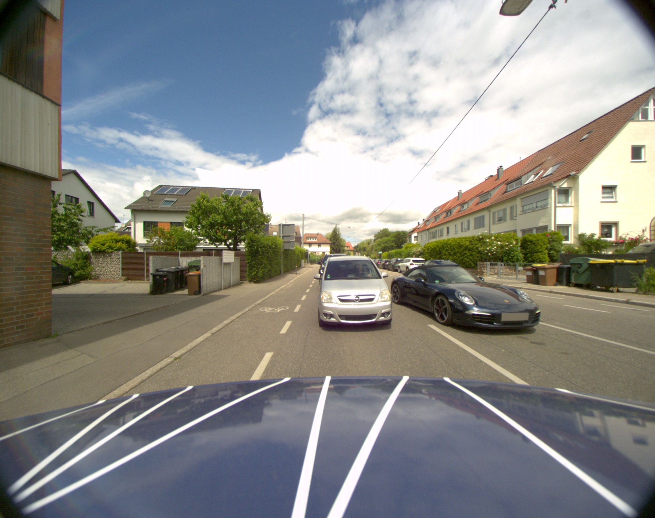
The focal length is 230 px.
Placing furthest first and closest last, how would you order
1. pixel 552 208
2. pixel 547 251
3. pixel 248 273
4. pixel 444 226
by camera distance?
1. pixel 444 226
2. pixel 552 208
3. pixel 547 251
4. pixel 248 273

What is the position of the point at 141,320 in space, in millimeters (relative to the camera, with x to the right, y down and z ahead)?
(-5173, 1614, 6365)

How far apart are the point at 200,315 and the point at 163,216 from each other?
76.1 ft

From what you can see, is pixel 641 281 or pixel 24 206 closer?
pixel 24 206

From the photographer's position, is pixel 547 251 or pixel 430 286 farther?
pixel 547 251

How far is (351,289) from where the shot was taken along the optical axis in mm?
5130

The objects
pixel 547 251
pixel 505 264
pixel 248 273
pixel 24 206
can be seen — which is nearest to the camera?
pixel 24 206

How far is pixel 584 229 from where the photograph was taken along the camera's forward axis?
17.5m

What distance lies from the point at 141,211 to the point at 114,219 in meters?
9.52

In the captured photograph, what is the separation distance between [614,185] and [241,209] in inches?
1070

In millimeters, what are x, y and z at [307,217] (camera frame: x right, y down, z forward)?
(-3717, -7645, 40297)

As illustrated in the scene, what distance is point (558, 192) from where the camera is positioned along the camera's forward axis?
21.2 meters

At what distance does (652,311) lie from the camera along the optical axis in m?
7.19

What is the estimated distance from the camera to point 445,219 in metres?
40.2

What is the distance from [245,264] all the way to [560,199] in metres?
24.5

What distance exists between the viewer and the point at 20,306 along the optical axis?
13.0 feet

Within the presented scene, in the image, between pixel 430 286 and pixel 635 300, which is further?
pixel 635 300

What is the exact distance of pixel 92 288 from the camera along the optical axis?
40.7 ft

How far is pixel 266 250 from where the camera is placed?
14484 mm

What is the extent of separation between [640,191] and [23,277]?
106ft

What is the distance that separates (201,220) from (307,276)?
32.4 ft

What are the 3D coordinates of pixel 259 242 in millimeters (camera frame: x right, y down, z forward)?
(-4101, -1124, 13559)

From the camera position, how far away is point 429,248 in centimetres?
2607
